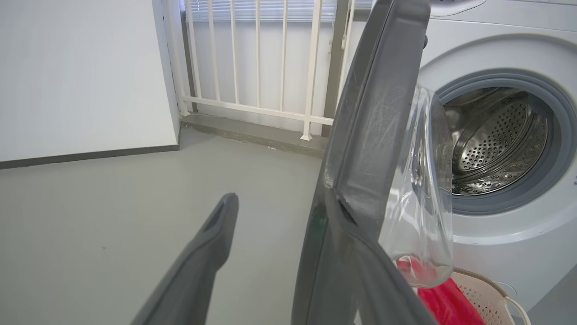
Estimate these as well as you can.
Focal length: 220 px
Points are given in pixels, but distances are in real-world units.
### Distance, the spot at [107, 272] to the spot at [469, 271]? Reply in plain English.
They're about 966 millimeters apart.

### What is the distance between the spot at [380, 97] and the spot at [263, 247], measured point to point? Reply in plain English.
Roughly 676 millimeters in a straight line.

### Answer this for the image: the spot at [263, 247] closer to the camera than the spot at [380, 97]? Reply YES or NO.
NO

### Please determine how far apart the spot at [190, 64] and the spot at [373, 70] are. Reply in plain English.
Estimated: 1710 millimeters.

